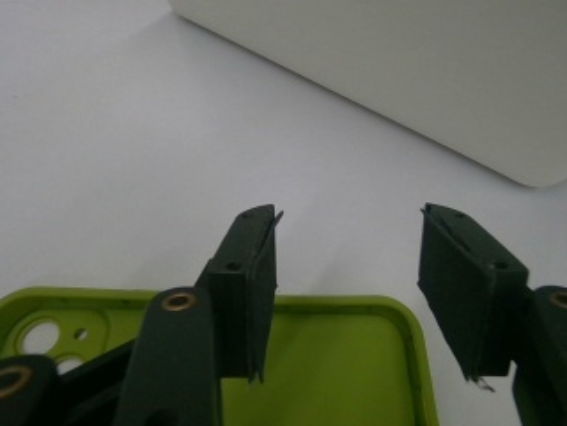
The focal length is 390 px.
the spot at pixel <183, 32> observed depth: 0.253 meters
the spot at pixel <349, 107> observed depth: 0.218 meters
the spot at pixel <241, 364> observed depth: 0.077 meters
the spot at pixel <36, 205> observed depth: 0.177 meters
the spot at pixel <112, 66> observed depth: 0.232 meters
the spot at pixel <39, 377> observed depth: 0.056 meters
